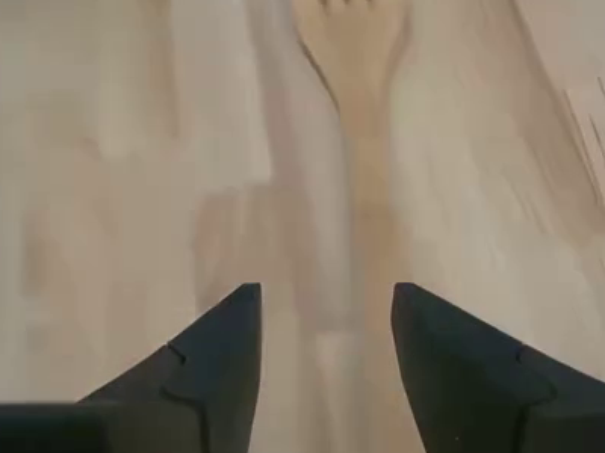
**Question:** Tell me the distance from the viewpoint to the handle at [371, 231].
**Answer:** 22.7 cm.

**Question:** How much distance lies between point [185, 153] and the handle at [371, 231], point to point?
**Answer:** 10.5 cm.

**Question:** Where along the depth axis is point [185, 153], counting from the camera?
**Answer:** 25.4 cm.

